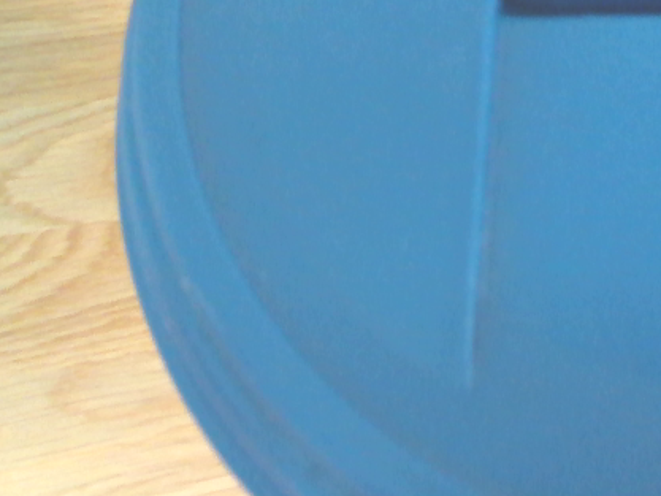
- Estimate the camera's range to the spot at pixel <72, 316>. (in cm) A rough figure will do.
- around 32 centimeters
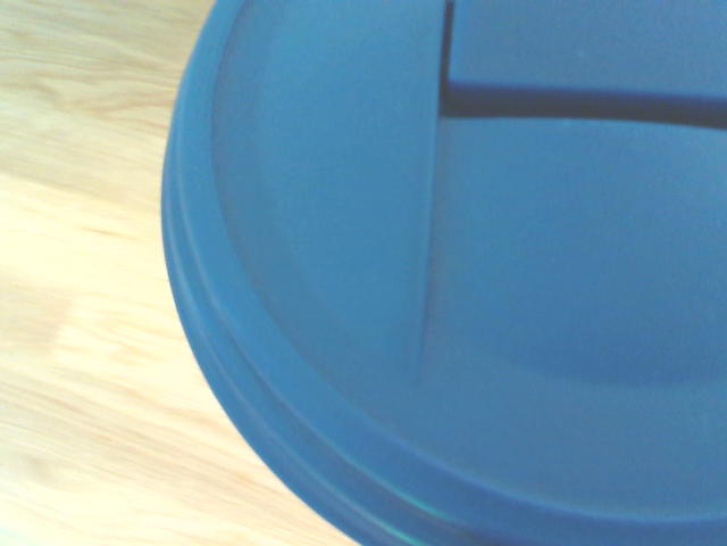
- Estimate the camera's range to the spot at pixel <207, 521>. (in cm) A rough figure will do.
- around 38 centimeters
